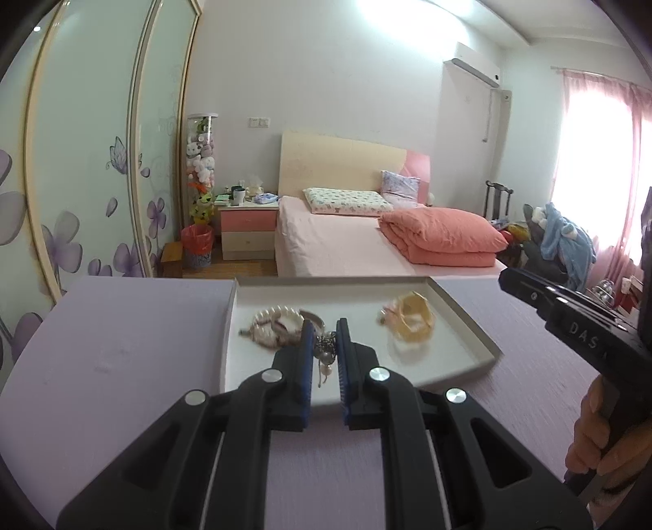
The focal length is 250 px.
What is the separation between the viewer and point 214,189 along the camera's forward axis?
195.4 centimetres

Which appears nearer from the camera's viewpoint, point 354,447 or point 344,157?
point 354,447

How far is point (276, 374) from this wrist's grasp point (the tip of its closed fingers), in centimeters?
5.9

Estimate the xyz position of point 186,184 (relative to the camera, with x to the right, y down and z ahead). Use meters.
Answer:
(-1.147, -0.680, 1.776)

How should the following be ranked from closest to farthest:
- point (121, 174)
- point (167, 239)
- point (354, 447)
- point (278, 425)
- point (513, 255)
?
point (278, 425), point (354, 447), point (121, 174), point (167, 239), point (513, 255)

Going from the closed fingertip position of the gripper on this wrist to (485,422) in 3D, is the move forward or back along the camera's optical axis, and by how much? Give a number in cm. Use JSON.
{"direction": "back", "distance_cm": 8.3}

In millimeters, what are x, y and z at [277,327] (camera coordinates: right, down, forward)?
(-57, 73, 289)

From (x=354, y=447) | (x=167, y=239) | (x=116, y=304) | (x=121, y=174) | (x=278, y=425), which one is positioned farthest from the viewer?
(x=167, y=239)

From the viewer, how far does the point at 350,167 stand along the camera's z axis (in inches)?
82.48

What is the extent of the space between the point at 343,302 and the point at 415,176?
2.282 metres

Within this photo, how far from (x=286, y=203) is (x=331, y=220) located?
0.449m

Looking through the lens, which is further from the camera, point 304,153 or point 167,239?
point 304,153

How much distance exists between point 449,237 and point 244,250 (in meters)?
1.481

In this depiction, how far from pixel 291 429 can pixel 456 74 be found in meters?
3.185

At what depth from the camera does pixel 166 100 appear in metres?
1.217

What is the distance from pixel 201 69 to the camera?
4.657 feet

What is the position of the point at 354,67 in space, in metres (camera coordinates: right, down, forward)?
(0.264, -1.789, 1.720)

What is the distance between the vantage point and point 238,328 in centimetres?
29.4

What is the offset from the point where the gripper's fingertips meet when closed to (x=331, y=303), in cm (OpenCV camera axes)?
(1.0, 2.1, 23.8)

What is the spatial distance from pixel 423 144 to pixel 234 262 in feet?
7.002

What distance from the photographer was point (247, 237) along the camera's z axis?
6.149 feet

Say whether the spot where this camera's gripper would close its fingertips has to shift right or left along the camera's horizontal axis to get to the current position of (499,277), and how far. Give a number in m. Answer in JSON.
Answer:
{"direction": "right", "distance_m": 0.133}

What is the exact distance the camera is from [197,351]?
252mm

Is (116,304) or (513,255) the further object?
(513,255)

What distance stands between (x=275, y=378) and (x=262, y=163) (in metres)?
2.169

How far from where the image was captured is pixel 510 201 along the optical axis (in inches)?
90.39

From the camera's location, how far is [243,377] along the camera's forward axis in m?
0.232
